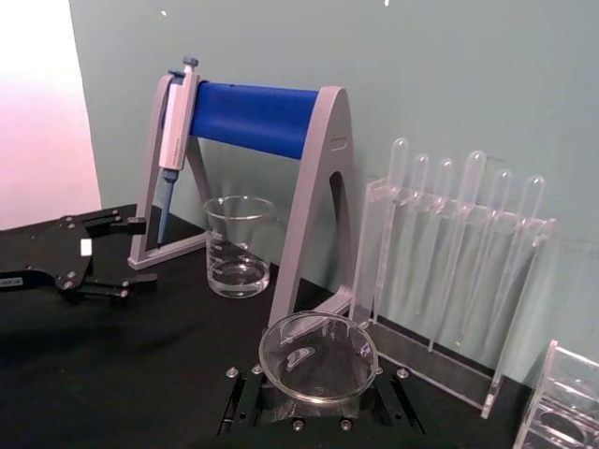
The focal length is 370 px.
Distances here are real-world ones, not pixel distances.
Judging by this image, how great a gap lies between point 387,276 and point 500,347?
135 mm

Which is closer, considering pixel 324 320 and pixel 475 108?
pixel 324 320

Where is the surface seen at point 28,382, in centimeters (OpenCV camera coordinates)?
(-25.1, 14.7, 34.2)

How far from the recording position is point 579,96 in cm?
28.7

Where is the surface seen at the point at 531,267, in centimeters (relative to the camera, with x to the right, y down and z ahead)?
(20.0, 3.6, 31.2)

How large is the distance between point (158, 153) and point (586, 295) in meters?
0.498

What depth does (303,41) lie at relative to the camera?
447 mm

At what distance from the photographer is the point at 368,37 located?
1.282ft

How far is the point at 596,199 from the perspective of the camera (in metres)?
0.297

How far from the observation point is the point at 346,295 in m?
0.478

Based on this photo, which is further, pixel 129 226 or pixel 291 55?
pixel 291 55

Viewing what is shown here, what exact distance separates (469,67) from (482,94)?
0.027 meters

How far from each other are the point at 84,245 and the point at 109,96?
0.623 metres

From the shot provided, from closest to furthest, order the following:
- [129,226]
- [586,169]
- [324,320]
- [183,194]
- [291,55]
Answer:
[324,320]
[586,169]
[129,226]
[291,55]
[183,194]

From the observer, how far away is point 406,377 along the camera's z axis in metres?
0.139

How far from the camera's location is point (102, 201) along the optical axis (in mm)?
997

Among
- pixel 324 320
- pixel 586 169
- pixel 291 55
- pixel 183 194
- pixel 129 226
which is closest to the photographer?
pixel 324 320

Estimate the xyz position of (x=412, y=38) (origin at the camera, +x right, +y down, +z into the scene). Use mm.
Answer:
(113, -184, 361)

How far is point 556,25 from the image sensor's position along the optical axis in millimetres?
286

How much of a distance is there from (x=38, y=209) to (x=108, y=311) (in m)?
0.605

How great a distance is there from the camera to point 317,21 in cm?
42.6

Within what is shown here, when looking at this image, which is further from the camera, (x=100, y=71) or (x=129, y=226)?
(x=100, y=71)

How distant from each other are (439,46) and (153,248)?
47.4 centimetres
